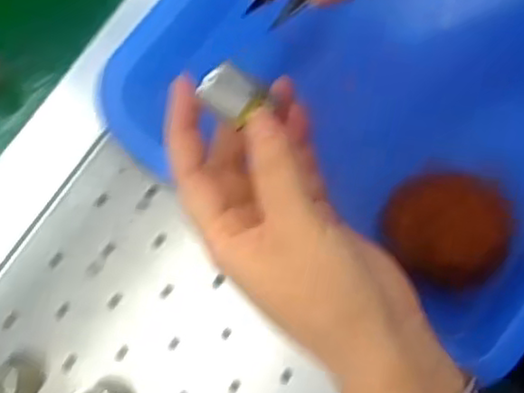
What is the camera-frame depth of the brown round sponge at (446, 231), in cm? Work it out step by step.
Edges: (379, 231), (514, 231)
Physical size across the view ≈ 7.2 cm
Size in the image = 514 - 379 = 135 px
Focal length ≈ 670 px
Depth = focal length × physical size / size in the image = 670 × 7.2 / 135 = 35.7 cm
